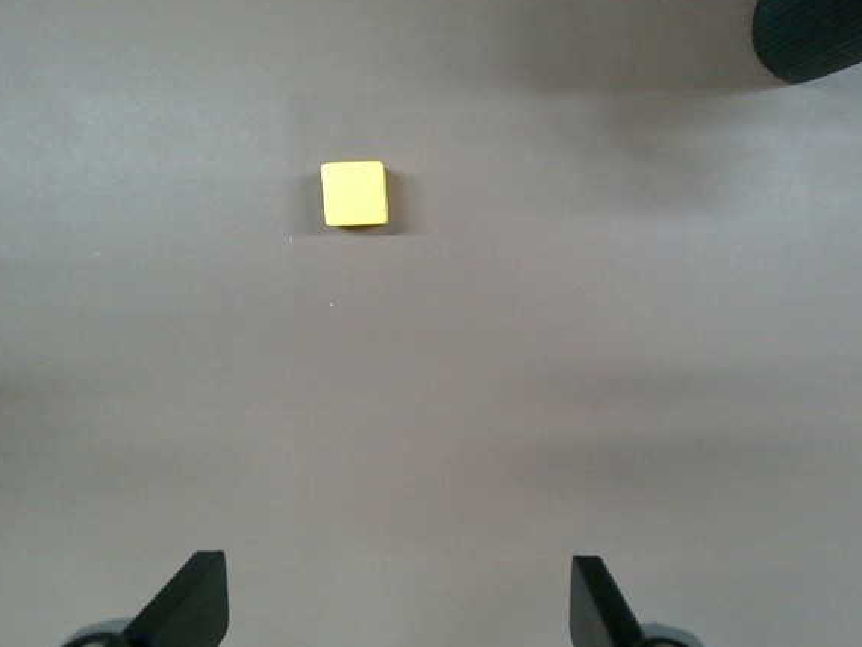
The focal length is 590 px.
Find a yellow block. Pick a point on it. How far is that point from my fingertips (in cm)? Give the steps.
Where the fingertips would meet: at (404, 570), depth ≈ 16.4 cm
Yellow block: at (356, 193), depth ≈ 46.9 cm
Ahead = object depth - fingertip depth = 46.9 - 16.4 = 30.5 cm
Right of the fingertips ≈ -5.8 cm
Down from the fingertips ≈ -19.1 cm
Distance = √(ahead² + right² + down²) = √(30.5² + (-5.8)² + (-19.1)²) = 36.5 cm
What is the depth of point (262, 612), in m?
0.604
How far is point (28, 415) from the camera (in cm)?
55.0
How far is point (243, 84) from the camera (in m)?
0.499
